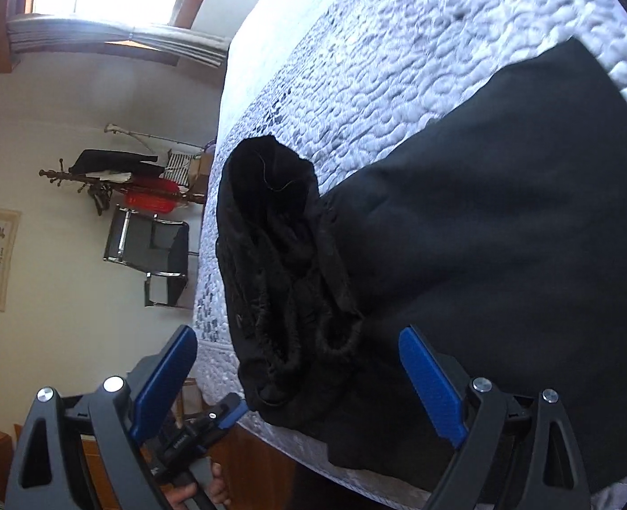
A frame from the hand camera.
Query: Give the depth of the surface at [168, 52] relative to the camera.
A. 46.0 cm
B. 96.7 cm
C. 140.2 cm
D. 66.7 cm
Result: C
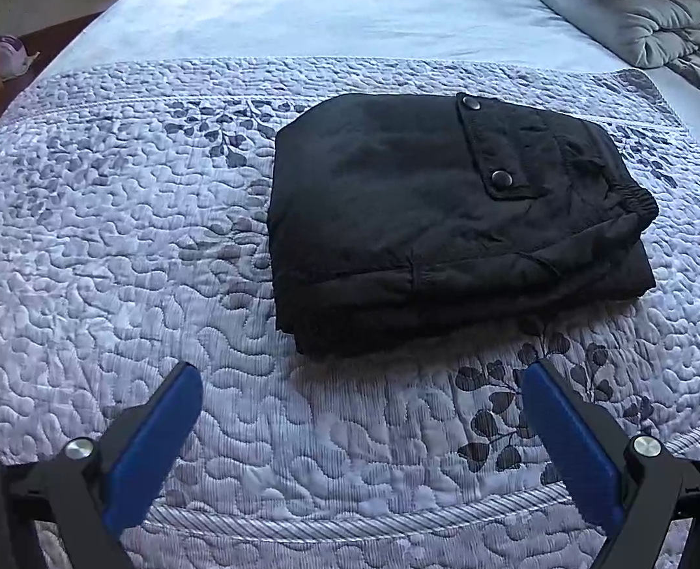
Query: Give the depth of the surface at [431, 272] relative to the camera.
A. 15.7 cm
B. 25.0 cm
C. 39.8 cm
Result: B
